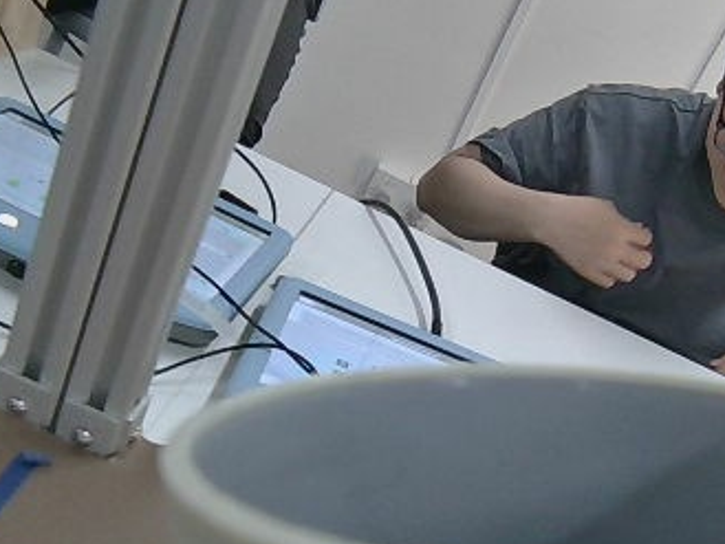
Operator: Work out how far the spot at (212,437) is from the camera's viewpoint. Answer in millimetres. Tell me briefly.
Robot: 117 mm from the camera.
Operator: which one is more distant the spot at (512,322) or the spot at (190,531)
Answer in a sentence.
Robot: The spot at (512,322) is more distant.
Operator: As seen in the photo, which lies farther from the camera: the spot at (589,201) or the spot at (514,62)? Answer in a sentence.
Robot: The farther one is the spot at (514,62).
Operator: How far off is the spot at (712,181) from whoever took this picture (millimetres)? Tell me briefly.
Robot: Around 1123 mm.
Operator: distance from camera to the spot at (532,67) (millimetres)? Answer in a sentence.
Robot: I'd say 2312 mm.
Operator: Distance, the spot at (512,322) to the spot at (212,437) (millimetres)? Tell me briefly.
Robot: About 959 mm.
